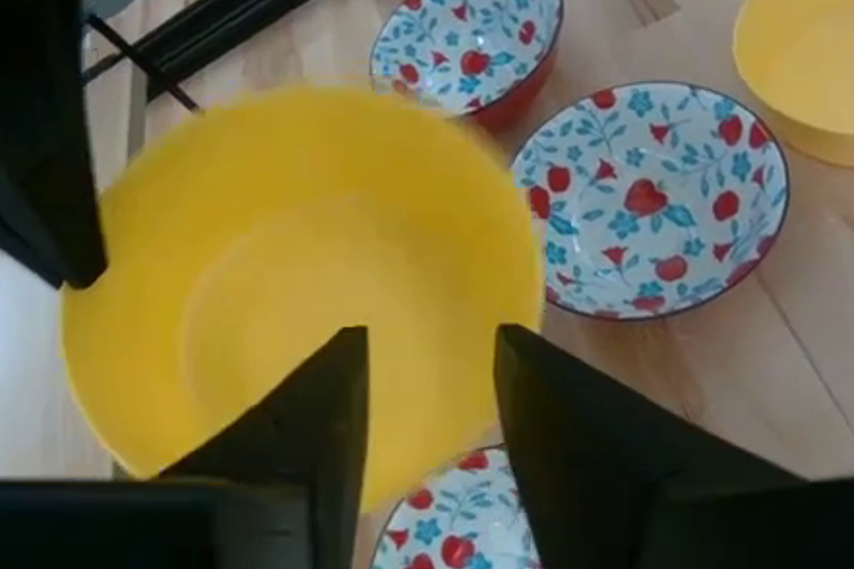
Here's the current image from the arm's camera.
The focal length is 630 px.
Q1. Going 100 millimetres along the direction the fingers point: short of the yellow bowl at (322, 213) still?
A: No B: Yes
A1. A

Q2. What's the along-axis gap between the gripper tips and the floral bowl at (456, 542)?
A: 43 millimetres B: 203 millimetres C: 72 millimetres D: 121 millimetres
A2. D

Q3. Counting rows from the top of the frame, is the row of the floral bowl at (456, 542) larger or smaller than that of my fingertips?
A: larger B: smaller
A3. A

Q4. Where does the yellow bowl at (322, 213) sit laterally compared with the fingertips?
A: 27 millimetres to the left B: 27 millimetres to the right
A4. A

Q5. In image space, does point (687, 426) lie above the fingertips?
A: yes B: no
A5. B

